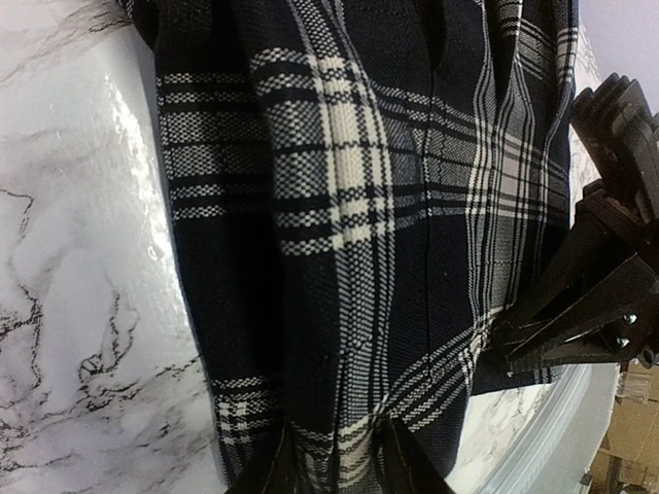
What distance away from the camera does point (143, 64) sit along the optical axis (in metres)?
0.080

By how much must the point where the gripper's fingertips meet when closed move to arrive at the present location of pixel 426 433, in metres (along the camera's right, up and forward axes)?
(0.031, -0.011, 0.017)

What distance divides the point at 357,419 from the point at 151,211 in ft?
0.261

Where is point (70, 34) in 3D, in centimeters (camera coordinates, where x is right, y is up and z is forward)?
(-7.6, 6.3, 6.5)

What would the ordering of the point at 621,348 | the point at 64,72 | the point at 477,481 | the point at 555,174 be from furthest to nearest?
1. the point at 477,481
2. the point at 555,174
3. the point at 621,348
4. the point at 64,72

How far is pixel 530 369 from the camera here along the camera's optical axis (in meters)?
0.146

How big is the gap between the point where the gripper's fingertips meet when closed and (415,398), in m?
0.028

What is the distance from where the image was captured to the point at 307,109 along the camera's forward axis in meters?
0.070

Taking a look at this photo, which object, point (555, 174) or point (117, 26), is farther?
point (555, 174)

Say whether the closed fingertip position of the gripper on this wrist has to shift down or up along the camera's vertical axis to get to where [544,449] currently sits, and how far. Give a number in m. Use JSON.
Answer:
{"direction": "down", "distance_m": 0.153}

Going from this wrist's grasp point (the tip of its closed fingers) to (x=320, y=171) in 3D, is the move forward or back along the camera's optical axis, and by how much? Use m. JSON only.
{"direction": "back", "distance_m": 0.020}

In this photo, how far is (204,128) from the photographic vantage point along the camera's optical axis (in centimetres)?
8.3

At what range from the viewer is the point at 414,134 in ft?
0.347

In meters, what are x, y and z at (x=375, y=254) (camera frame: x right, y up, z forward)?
(0.010, 0.000, 0.084)

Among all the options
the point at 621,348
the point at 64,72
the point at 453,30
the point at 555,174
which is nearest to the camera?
the point at 64,72

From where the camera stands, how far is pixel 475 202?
5.21 inches

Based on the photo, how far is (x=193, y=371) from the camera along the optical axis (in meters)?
0.093

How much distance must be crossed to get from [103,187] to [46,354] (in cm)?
4.8

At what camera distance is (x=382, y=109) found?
91 mm

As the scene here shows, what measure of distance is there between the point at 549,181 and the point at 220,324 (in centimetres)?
18.2

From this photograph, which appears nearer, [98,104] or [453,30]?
[98,104]

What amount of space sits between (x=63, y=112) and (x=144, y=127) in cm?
2.5

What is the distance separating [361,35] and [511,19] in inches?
3.97

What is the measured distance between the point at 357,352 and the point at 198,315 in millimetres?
45

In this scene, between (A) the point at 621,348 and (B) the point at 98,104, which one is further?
(A) the point at 621,348

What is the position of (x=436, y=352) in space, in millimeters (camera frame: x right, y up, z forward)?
(34, -33, 112)

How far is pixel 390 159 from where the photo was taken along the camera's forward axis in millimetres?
87
